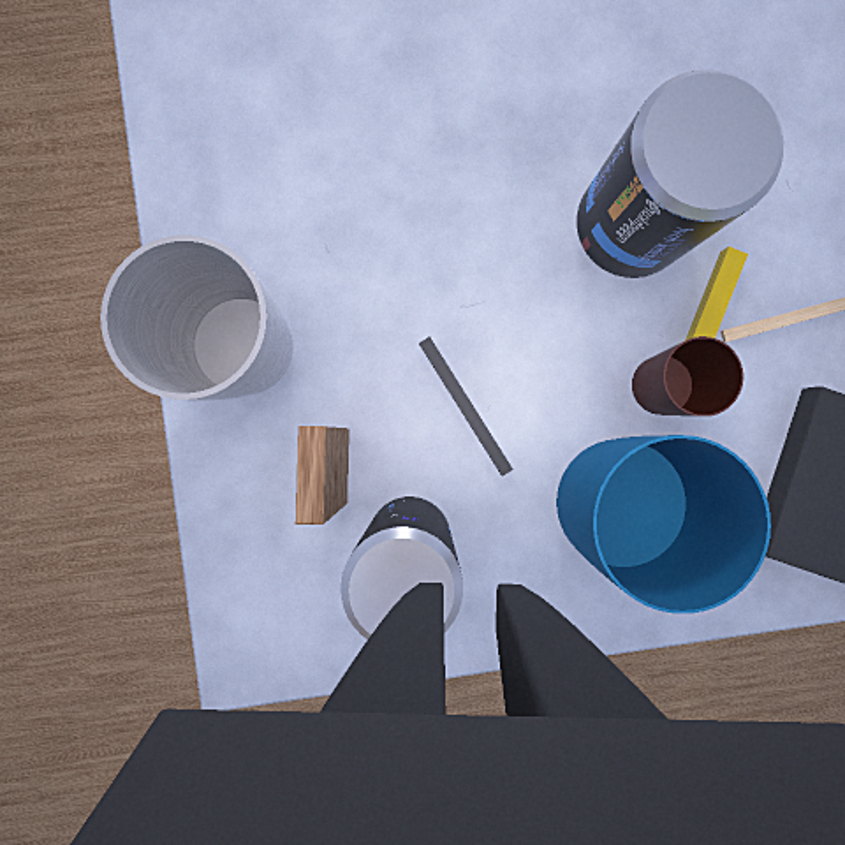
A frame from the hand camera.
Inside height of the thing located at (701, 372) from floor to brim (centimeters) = 5
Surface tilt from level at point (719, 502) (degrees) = 89
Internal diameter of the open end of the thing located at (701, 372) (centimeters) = 4
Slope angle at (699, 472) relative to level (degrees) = 88
